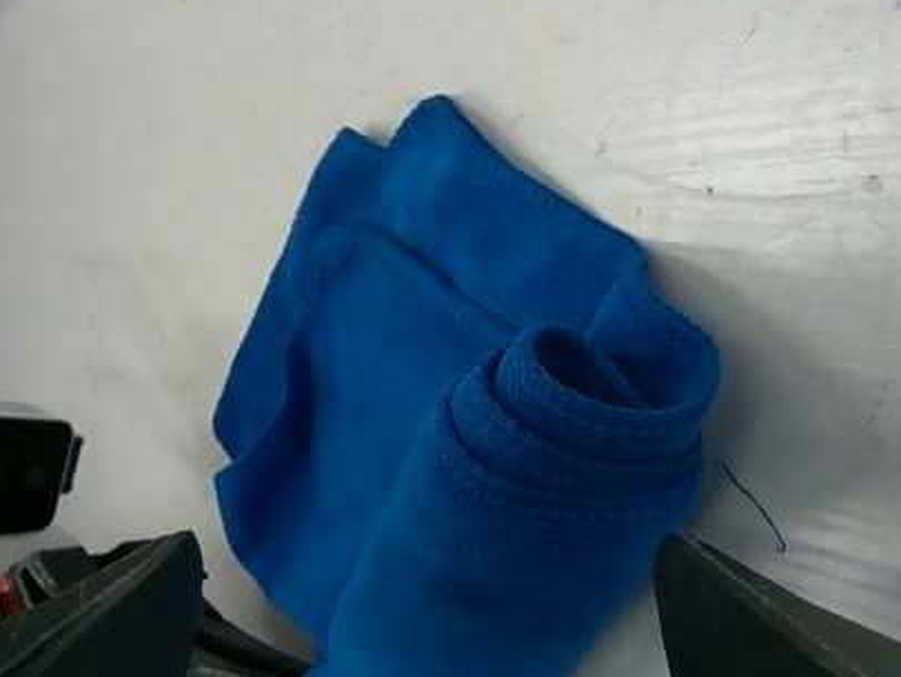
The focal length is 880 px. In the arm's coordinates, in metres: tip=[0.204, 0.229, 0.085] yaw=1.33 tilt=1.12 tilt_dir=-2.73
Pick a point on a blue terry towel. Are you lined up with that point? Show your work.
Blue terry towel: at (464, 402)
Spot straight below the gripper: (525, 540)
Offset right in the picture ≈ -0.004 m
Offset up in the picture ≈ 0.026 m
Picture right, in the arm's axes = (cos(yaw), sin(yaw)) = (cos(1.33), sin(1.33)) = (0.238, 0.971)
Picture up, in the arm's axes = (-sin(yaw), cos(yaw)) = (-0.971, 0.238)
Move = offset right * picture right + offset up * picture up = -0.004 * (0.238, 0.971) + 0.026 * (-0.971, 0.238) = (-0.026, 0.002) m
Target = tip + move = (0.204, 0.229) + (-0.026, 0.002) = (0.178, 0.231) m
Distance to move = sqrt((-0.026)^2 + 0.002^2) = 0.026 m
Lined up (within 0.02 m)? 0.026 >= 0.02, so no
